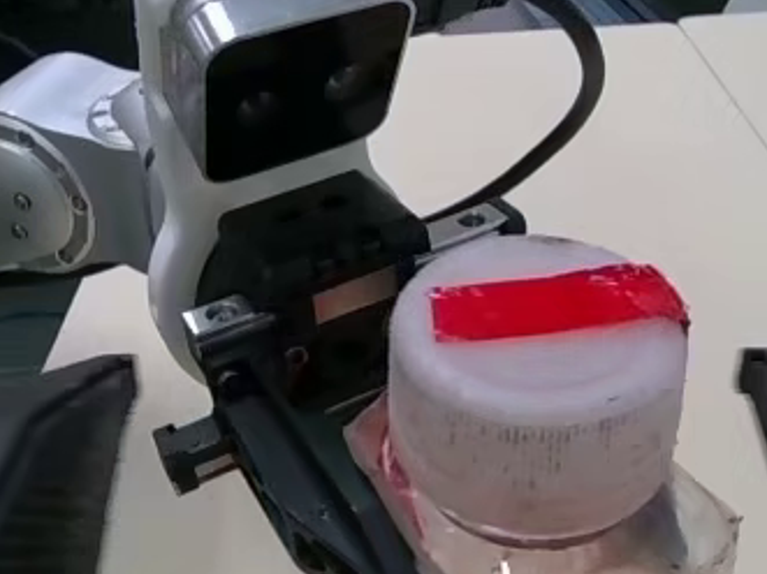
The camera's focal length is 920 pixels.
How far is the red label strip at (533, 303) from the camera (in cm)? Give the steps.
Physical size: about 3.2 cm
Endpoints: (433, 310), (678, 294)
Apparent size = sqrt((678 - 433)^2 + (310 - 294)^2) = 246 px
Depth = focal length * physical size / apparent size = 920 * 3.2 / 246 = 12.0 cm
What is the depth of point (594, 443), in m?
0.109
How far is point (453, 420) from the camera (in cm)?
11.2
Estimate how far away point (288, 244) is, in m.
0.184
